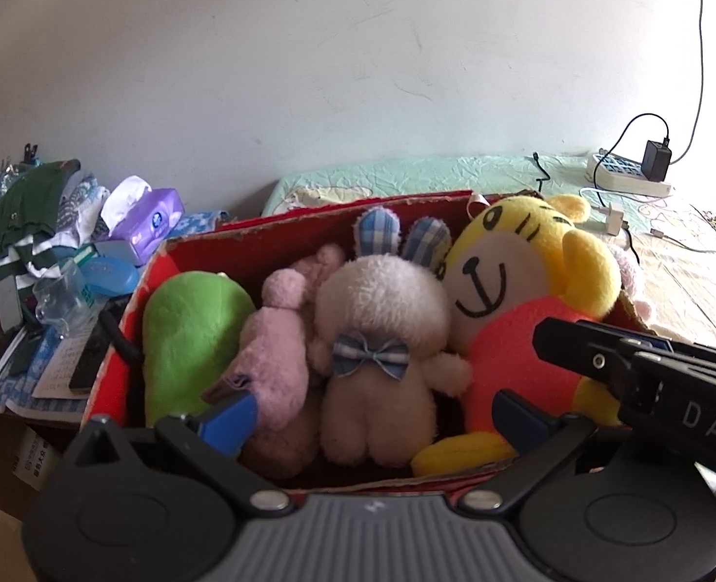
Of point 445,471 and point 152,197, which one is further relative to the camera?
point 152,197

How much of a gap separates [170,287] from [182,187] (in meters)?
0.554

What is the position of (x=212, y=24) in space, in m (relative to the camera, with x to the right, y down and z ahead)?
(-0.249, -0.447, 0.450)

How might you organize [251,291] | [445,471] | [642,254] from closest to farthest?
[445,471], [251,291], [642,254]

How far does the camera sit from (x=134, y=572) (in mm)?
34

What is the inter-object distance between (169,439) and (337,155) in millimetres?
623

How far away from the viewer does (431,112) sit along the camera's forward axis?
578mm

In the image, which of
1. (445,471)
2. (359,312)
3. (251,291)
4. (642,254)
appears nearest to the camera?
(445,471)

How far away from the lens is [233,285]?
0.720ft

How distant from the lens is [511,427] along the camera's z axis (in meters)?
0.112

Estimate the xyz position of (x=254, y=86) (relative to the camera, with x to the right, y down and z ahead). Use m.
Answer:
(-0.181, -0.352, 0.536)

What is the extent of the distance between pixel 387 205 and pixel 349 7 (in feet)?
1.464

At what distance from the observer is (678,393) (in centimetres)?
5.8

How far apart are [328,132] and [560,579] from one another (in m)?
0.659

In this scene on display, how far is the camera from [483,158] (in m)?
0.614

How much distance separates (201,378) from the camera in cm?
17.0

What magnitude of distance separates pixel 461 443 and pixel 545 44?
0.662m

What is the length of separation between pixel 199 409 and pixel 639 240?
0.538 meters

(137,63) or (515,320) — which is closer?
(515,320)

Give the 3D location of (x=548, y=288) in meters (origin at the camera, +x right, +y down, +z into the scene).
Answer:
(0.097, -0.002, 0.168)

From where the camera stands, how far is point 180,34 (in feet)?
1.487

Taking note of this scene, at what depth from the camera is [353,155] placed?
0.632 metres
